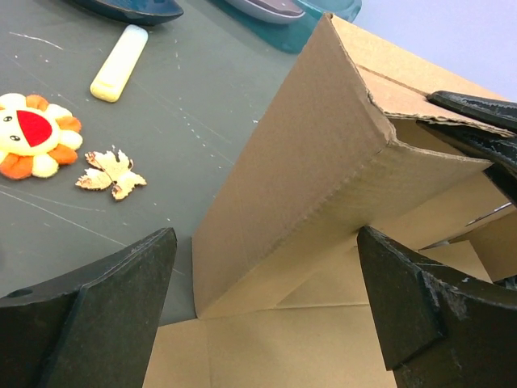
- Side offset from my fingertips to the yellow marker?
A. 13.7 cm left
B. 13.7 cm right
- A
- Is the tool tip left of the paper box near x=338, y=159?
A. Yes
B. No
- A
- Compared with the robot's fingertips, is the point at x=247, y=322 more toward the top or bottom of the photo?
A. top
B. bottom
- B
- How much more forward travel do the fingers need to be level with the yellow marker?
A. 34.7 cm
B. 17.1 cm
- B
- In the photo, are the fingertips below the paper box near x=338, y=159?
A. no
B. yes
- B
